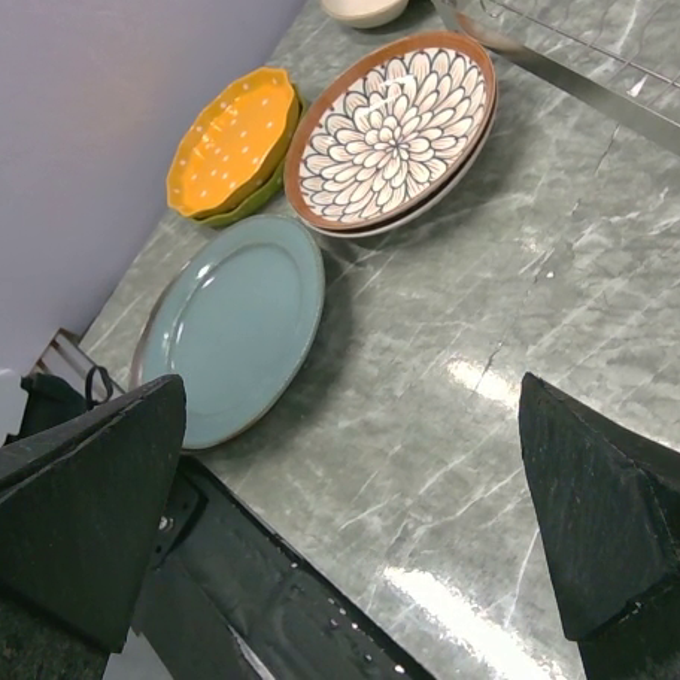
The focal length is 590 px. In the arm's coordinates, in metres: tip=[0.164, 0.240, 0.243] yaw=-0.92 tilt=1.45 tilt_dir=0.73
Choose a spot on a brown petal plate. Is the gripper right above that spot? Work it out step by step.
Brown petal plate: at (392, 128)
Going straight down, the gripper lands at: (598, 542)
Gap right in the image ≈ -0.106 m
Gap up in the image ≈ 0.363 m
Image right, in the arm's axes = (cos(yaw), sin(yaw)) = (cos(-0.92), sin(-0.92)) = (0.606, -0.796)
Image up, in the arm's axes = (-sin(yaw), cos(yaw)) = (0.796, 0.606)
Move = gap right × image right + gap up × image up = -0.106 × (0.606, -0.796) + 0.363 × (0.796, 0.606) = (0.225, 0.304) m
New position = tip + move = (0.164, 0.240) + (0.225, 0.304) = (0.389, 0.544) m
Length of the move = √(0.225² + 0.304²) = 0.378 m
Lined up (within 0.02 m)? 0.378 ≥ 0.02, so no
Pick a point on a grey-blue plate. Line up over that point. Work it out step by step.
Grey-blue plate: at (233, 325)
Going straight down, the gripper lands at: (598, 542)
Gap right in the image ≈ -0.277 m
Gap up in the image ≈ 0.209 m
Image right, in the arm's axes = (cos(yaw), sin(yaw)) = (cos(-0.92), sin(-0.92)) = (0.606, -0.796)
Image up, in the arm's axes = (-sin(yaw), cos(yaw)) = (0.796, 0.606)
Move = gap right × image right + gap up × image up = -0.277 × (0.606, -0.796) + 0.209 × (0.796, 0.606) = (-0.001, 0.347) m
New position = tip + move = (0.164, 0.240) + (-0.001, 0.347) = (0.163, 0.587) m
Length of the move = √((-0.001)² + 0.347²) = 0.347 m
Lined up before the move (within 0.02 m)? 0.347 ≥ 0.02, so no
